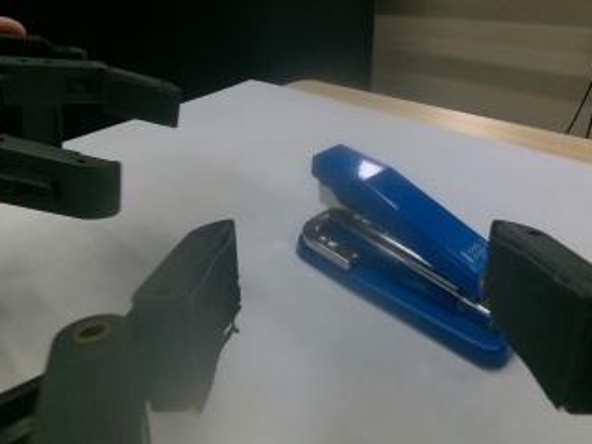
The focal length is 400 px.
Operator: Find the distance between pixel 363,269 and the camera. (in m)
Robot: Close to 0.214 meters.
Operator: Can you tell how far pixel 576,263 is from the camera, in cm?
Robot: 7.2 centimeters from the camera.
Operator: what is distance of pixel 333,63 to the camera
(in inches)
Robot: Depth: 44.6 inches.
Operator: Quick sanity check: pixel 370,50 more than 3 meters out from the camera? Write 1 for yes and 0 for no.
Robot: 0
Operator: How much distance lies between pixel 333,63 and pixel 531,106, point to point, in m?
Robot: Straight line: 0.661 meters.
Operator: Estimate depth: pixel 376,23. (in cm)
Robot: Roughly 148.8 centimeters.
